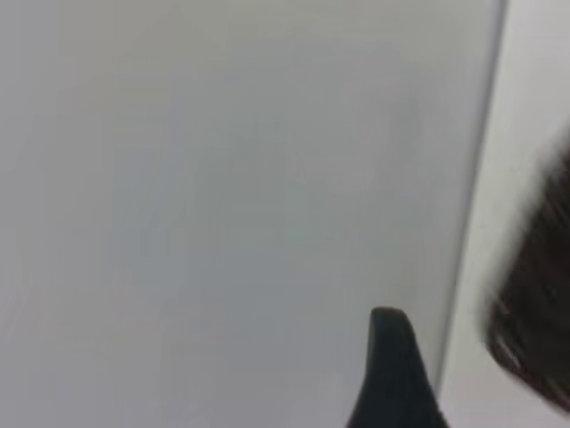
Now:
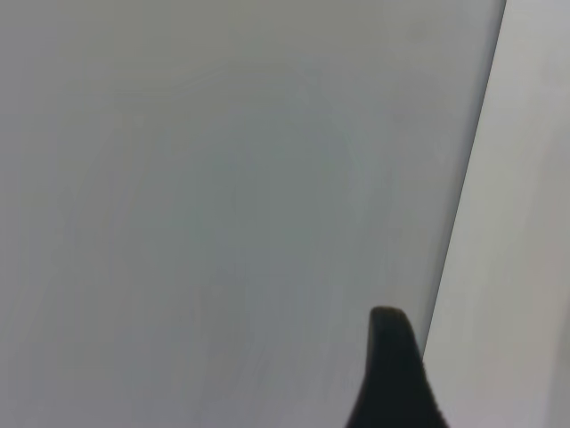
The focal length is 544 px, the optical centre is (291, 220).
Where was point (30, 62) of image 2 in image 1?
[19, 72]
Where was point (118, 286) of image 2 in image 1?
[121, 298]
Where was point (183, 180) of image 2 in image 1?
[183, 186]
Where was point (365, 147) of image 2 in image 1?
[370, 143]
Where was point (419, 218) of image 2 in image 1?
[430, 213]
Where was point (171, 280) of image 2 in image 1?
[175, 289]
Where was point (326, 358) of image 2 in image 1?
[339, 362]
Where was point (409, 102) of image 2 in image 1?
[414, 95]
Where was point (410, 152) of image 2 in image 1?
[417, 146]
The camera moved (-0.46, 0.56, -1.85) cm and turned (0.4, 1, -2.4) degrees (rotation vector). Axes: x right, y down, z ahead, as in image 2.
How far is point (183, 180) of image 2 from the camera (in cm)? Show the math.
In image 1: (183, 186)
Lens distortion: small
Corrected for the turn = (183, 186) rotated by (-0.4, -1, 2.4) degrees = (175, 185)
Disparity in x = 175 - 183 = -8 px, too small to triangulate
Depth by eye ≈ 51.8 cm
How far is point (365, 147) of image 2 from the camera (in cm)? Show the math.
In image 1: (370, 143)
Lens distortion: small
Corrected for the turn = (370, 143) rotated by (-0.4, -1, 2.4) degrees = (363, 150)
Disparity in y = 150 - 147 = 3 px, too small to triangulate
Depth by eye ≈ 61.2 cm
